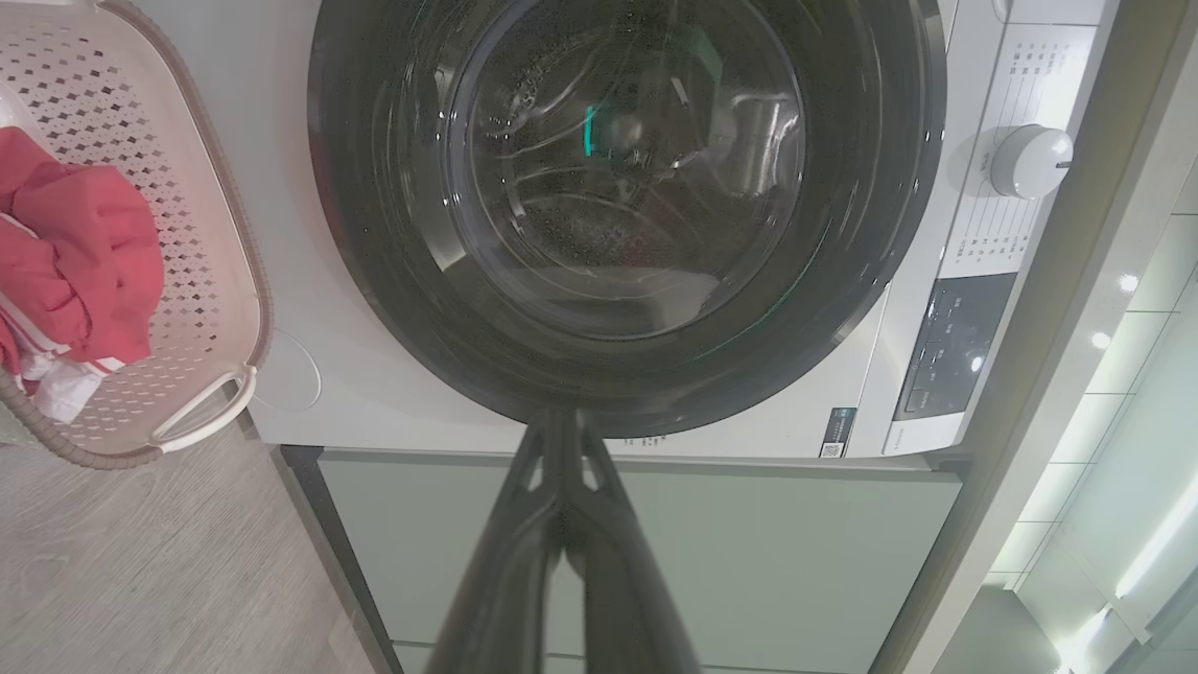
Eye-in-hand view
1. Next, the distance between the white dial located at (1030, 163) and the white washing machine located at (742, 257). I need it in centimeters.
approximately 23.4 centimeters
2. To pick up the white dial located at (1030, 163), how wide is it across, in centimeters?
approximately 6.0 centimeters
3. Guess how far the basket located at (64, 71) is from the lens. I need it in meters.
approximately 0.371 meters
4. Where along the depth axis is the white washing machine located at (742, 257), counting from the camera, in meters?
approximately 0.463 meters
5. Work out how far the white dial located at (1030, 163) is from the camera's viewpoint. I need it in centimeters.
approximately 39.4 centimeters
